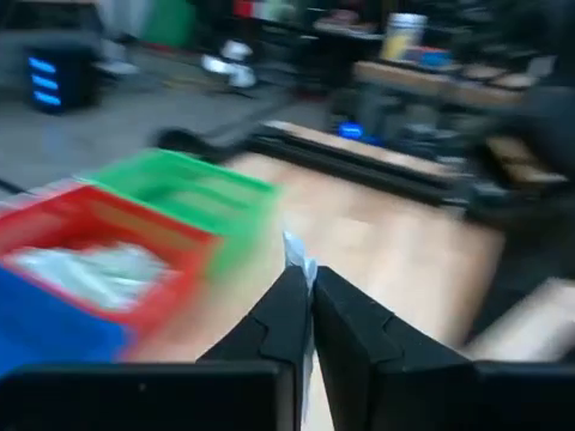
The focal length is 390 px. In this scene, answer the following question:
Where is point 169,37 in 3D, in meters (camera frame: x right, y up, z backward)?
(-1.527, 2.298, -4.963)

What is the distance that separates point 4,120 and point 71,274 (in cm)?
335.8

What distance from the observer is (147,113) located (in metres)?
3.465

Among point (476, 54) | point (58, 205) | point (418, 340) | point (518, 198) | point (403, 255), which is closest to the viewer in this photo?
point (418, 340)

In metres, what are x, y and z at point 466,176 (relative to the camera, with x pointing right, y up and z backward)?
(0.258, 0.056, -0.568)

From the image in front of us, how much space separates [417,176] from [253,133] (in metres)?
0.265

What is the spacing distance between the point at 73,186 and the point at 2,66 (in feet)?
12.152

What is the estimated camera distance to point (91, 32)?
347.2 cm

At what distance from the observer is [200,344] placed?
277mm

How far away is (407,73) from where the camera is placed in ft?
5.407

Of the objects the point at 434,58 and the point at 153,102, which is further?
the point at 153,102

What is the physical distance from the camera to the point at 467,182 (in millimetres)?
550

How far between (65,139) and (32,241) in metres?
2.841

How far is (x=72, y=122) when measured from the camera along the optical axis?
302.0 centimetres

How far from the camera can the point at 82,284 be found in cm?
27.3

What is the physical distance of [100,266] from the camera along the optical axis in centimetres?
30.0

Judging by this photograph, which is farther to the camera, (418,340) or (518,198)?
(518,198)

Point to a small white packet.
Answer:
(297, 254)
